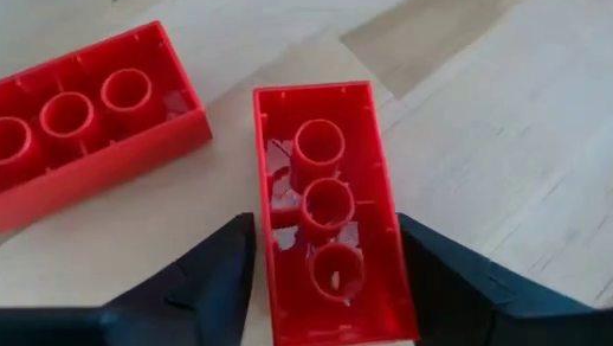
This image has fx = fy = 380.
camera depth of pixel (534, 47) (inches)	6
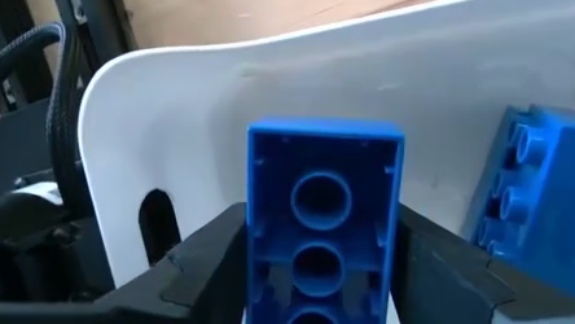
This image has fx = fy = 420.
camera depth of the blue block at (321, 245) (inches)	3
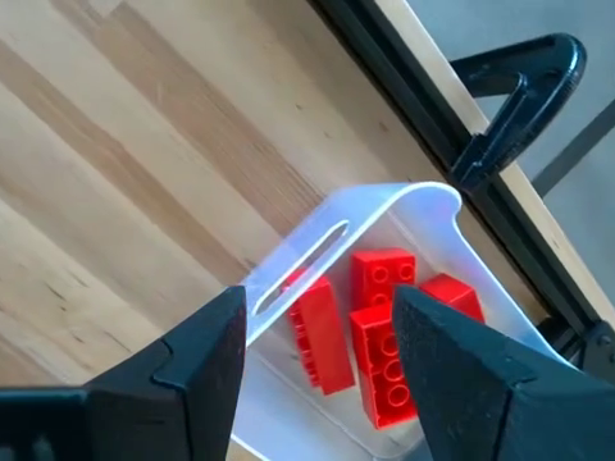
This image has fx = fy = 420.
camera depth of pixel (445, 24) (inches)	45
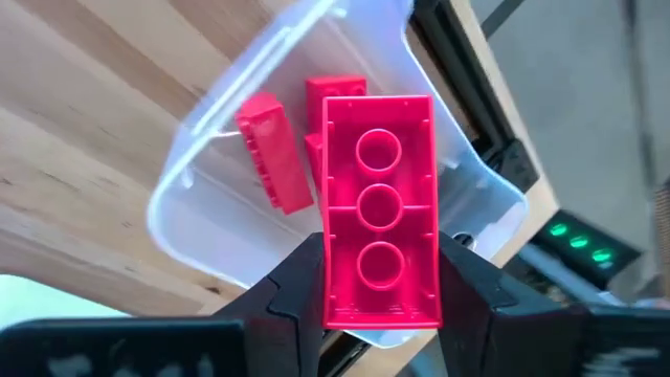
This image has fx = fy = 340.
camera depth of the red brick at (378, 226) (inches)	4
